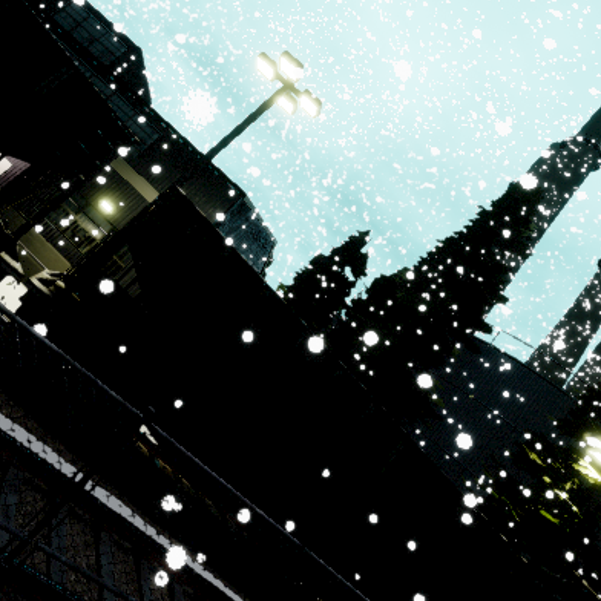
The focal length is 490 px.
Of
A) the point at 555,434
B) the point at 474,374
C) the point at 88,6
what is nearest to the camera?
the point at 88,6

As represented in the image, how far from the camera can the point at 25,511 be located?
6.01m

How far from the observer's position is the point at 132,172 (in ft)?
58.6

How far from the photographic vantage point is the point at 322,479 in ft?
35.2

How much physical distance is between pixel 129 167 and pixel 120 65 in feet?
24.6

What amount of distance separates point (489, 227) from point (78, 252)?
61.3ft

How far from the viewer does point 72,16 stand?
2210 cm

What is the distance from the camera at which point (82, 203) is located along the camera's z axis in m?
17.6

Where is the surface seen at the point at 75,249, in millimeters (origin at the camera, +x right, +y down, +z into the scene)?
(-8019, -1968, 17218)

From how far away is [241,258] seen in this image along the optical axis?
9.40m

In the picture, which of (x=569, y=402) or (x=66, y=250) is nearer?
(x=66, y=250)

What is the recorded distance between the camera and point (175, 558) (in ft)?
10.1

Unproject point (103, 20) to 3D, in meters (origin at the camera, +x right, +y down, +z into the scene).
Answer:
(-9.59, -13.65, 22.05)

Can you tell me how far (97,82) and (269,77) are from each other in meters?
8.47

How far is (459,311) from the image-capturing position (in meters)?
24.7

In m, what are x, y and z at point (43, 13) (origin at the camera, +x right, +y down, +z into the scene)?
(-10.49, -11.77, 18.45)

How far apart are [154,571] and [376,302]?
1910cm

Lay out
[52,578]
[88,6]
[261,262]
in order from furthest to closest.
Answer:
[261,262], [88,6], [52,578]

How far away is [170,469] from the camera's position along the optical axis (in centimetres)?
1272

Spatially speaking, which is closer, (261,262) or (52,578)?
(52,578)

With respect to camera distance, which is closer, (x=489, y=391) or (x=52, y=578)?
(x=52, y=578)

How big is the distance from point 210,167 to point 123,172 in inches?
128

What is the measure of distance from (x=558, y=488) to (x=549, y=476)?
20.6 inches
